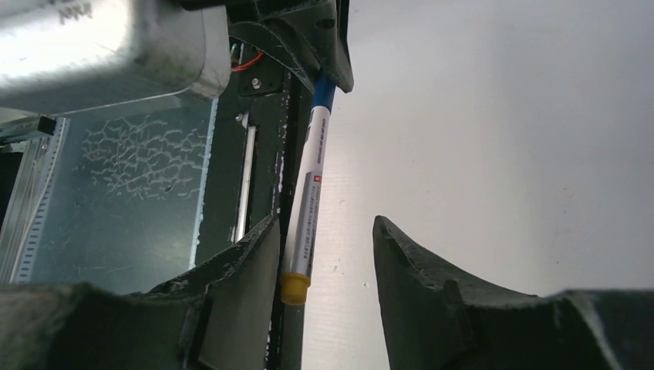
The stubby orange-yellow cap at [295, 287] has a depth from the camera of 11.0 cm.
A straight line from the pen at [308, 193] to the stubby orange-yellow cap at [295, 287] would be 3.8 cm long.
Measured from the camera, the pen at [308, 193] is 13.2 cm away.
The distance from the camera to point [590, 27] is 33.6 cm.
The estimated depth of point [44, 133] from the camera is 62.0 cm.
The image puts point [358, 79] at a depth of 42.0 cm.
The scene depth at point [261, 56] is 47.4 cm.
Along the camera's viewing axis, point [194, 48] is 5.9 cm out.
